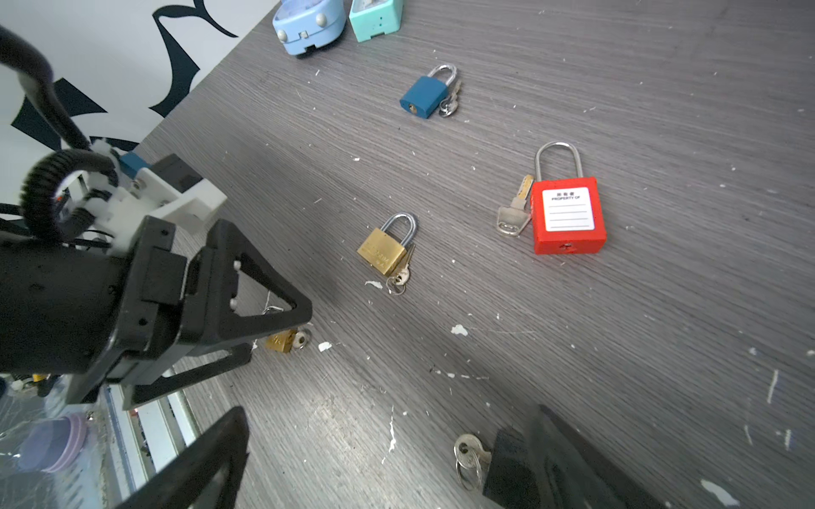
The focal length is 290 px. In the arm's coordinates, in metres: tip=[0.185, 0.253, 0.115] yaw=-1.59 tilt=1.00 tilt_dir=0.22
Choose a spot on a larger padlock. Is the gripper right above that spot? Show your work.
Larger padlock: at (567, 213)
Spot straight below the gripper: (443, 420)
Error right in the picture ≈ 0.096 m
Error up in the picture ≈ 0.112 m
Picture right, in the arm's axes = (cos(yaw), sin(yaw)) = (cos(-1.59), sin(-1.59)) = (-0.019, -1.000)
Picture up, in the arm's axes = (-sin(yaw), cos(yaw)) = (1.000, -0.019)
Move = error right × picture right + error up × picture up = 0.096 × (-0.019, -1.000) + 0.112 × (1.000, -0.019) = (0.110, -0.098) m
Goal = tip + move = (0.185, 0.253) + (0.110, -0.098) = (0.295, 0.155) m
Distance to move = √(0.110² + (-0.098)²) = 0.147 m
Lined up (within 0.02 m)? 0.147 ≥ 0.02, so no
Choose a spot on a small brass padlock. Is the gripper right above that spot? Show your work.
Small brass padlock: at (380, 250)
Spot straight below the gripper: (443, 420)
Error right in the picture ≈ -0.038 m
Error up in the picture ≈ 0.115 m
Picture right, in the arm's axes = (cos(yaw), sin(yaw)) = (cos(-1.59), sin(-1.59)) = (-0.019, -1.000)
Picture up, in the arm's axes = (-sin(yaw), cos(yaw)) = (1.000, -0.019)
Move = error right × picture right + error up × picture up = -0.038 × (-0.019, -1.000) + 0.115 × (1.000, -0.019) = (0.116, 0.036) m
Goal = tip + move = (0.185, 0.253) + (0.116, 0.036) = (0.301, 0.289) m
Distance to move = √(0.116² + 0.036²) = 0.121 m
Lined up (within 0.02 m)? 0.121 ≥ 0.02, so no
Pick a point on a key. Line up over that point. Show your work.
Key: at (513, 218)
Spot straight below the gripper: (443, 420)
Error right in the picture ≈ 0.067 m
Error up in the picture ≈ 0.126 m
Picture right, in the arm's axes = (cos(yaw), sin(yaw)) = (cos(-1.59), sin(-1.59)) = (-0.019, -1.000)
Picture up, in the arm's axes = (-sin(yaw), cos(yaw)) = (1.000, -0.019)
Move = error right × picture right + error up × picture up = 0.067 × (-0.019, -1.000) + 0.126 × (1.000, -0.019) = (0.125, -0.069) m
Goal = tip + move = (0.185, 0.253) + (0.125, -0.069) = (0.310, 0.184) m
Distance to move = √(0.125² + (-0.069)²) = 0.143 m
Lined up already (within 0.02 m)? 0.143 ≥ 0.02, so no
